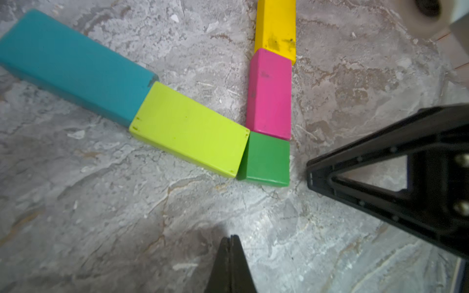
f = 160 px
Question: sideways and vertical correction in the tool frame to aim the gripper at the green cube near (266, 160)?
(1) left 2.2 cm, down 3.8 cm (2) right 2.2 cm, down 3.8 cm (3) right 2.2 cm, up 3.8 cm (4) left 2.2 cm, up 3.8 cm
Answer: (3)

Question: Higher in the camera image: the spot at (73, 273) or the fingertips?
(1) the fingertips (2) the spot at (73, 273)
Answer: (1)

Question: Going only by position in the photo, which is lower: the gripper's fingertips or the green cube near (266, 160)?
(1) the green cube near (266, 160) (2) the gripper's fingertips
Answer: (2)

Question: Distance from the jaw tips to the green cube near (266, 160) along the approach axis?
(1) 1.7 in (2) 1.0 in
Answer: (2)

